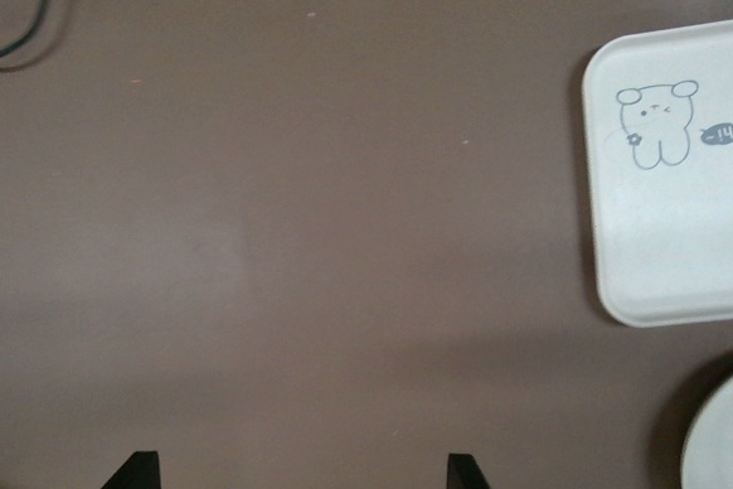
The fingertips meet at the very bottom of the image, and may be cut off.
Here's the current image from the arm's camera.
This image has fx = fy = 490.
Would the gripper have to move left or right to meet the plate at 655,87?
Right, that's it.

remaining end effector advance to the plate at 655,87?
22.8cm along the approach axis.

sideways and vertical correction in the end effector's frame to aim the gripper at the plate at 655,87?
Move 25.8cm right and 20.5cm up.

